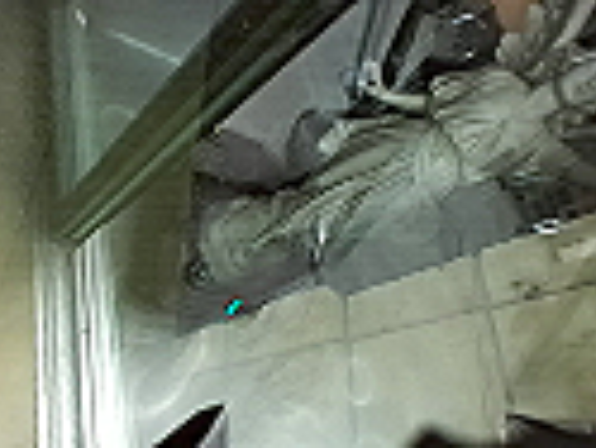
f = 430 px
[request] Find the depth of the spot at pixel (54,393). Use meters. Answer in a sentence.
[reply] Along the camera's viewing axis, the spot at pixel (54,393) is 1.069 meters out.
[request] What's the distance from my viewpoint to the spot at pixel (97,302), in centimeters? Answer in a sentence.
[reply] The distance between the lens and the spot at pixel (97,302) is 117.5 centimeters.
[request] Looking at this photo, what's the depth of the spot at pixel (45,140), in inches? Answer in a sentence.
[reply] The spot at pixel (45,140) lies at roughly 51.2 inches from the camera.
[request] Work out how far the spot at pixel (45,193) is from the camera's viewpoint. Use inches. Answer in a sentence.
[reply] Seen from the camera, the spot at pixel (45,193) lies at a depth of 48.8 inches.
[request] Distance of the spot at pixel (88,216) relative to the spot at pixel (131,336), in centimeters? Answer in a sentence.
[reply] A straight line from the spot at pixel (131,336) to the spot at pixel (88,216) would be 35.1 centimeters long.
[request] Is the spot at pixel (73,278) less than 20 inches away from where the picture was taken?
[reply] No
